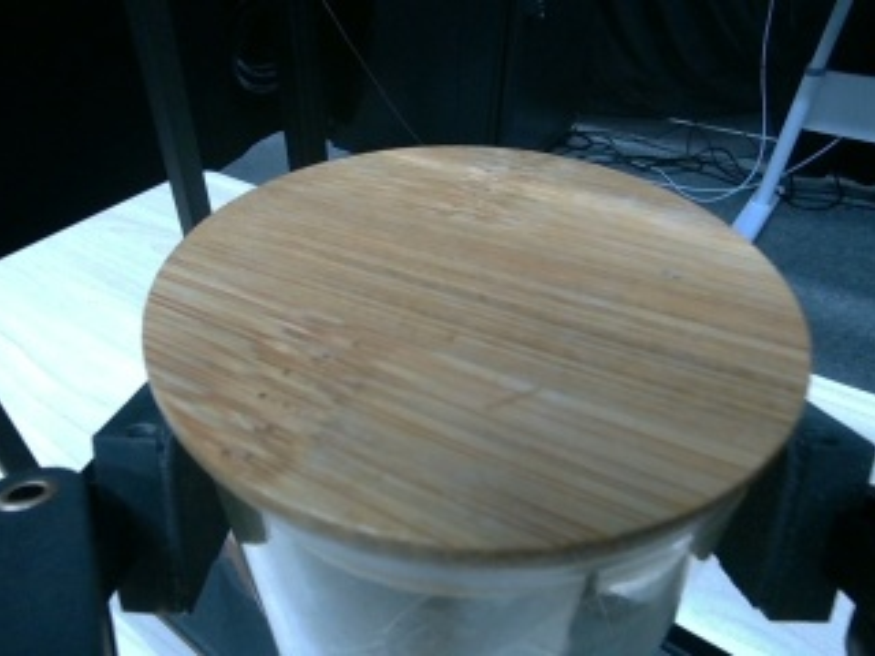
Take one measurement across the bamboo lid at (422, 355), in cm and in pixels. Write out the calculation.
True span ~ 7.3 cm
Edge pixels: (146, 355), (808, 355)
Apparent span = 808 - 146 = 662 px
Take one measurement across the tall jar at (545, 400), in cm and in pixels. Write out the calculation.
True span ~ 6.6 cm
Edge pixels: (157, 400), (802, 400)
Apparent span = 802 - 157 = 645 px
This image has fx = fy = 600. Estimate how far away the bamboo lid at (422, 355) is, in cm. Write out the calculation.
Depth = focal length * true span / apparent span = 600 * 7.3 / 662 = 6.6 cm
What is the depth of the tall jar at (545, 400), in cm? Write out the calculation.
Depth = focal length * true span / apparent span = 600 * 6.6 / 645 = 6.1 cm
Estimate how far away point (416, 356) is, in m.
0.065
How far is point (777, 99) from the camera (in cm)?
175.4
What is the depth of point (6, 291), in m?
0.396
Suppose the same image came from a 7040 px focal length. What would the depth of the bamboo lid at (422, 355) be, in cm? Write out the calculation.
Depth = focal length * true span / apparent span = 7040 * 7.3 / 662 = 77.6 cm
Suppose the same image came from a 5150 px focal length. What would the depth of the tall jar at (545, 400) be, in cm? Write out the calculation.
Depth = focal length * true span / apparent span = 5150 * 6.6 / 645 = 52.7 cm
